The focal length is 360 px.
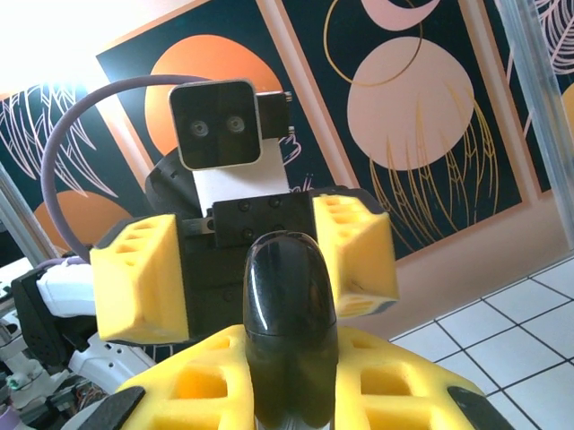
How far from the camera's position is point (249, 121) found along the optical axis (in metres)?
0.175

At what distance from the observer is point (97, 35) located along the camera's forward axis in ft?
2.071

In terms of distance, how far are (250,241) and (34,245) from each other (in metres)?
0.696

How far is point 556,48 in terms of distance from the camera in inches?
25.38

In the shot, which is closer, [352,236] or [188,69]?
[352,236]

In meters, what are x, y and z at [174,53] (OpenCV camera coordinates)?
(-0.206, -0.304, 0.646)

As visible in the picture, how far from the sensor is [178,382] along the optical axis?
6.5cm

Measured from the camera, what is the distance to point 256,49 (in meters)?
0.656

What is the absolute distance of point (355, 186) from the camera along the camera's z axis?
0.722 m

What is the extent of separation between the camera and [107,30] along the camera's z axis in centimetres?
63.1

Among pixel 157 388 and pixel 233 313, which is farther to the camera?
pixel 233 313

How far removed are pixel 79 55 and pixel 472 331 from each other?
861 mm

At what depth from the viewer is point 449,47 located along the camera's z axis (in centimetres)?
68.3

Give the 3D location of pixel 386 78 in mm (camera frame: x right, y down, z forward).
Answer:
(193, -273, 686)

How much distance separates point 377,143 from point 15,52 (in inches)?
27.07

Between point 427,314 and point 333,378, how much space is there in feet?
2.389

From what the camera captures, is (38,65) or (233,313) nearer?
(233,313)

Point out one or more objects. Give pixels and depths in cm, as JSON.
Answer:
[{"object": "case", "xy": [289, 313], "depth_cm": 7.1}]
